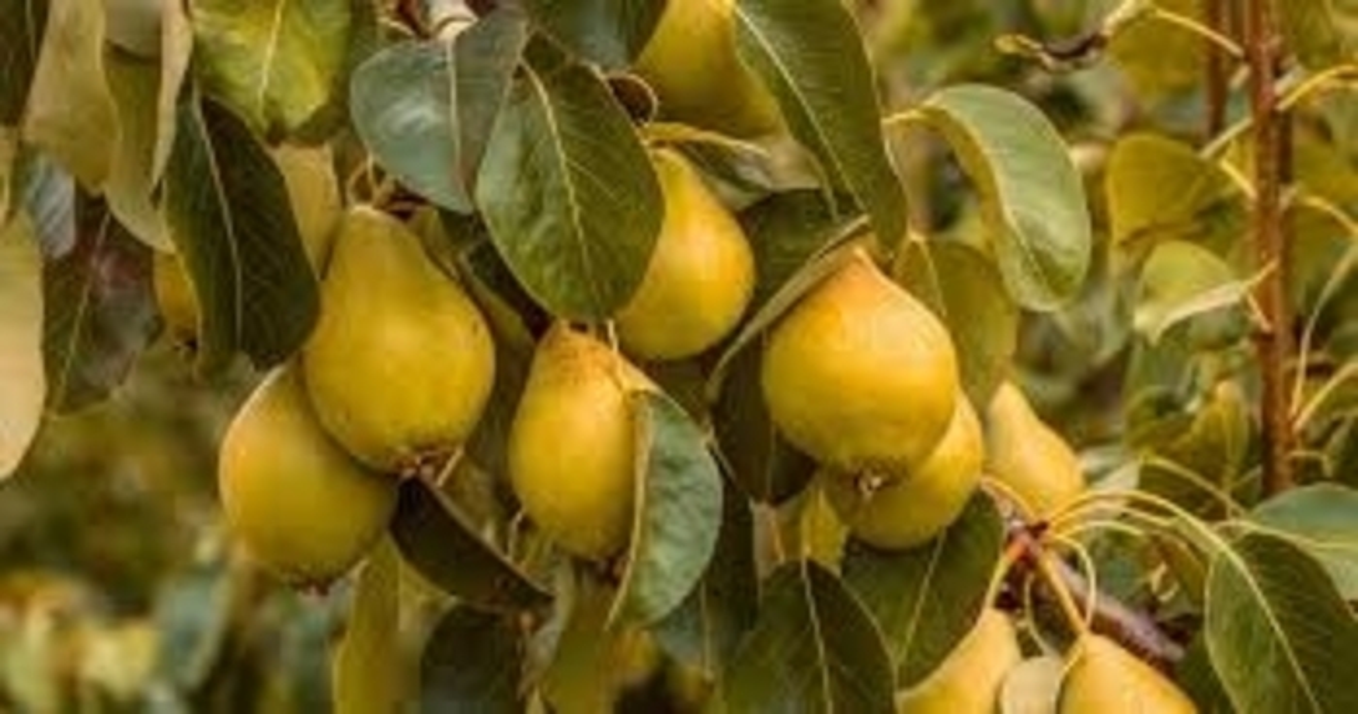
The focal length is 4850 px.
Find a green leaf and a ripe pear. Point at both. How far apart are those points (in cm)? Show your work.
Green leaf: pixel (237, 241), depth ≈ 149.3 cm
Ripe pear: pixel (396, 350), depth ≈ 148.3 cm
Offset in the image plane ≈ 6.0 cm
Depth offset = 149.3 - 148.3 = 1.0 cm
Distance = √(offset in the image plane² + depth offset²) = √(6.0² + 1.0²) = 6.1 cm
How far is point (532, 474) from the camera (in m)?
1.480
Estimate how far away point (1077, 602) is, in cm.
161.9
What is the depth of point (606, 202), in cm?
147.8
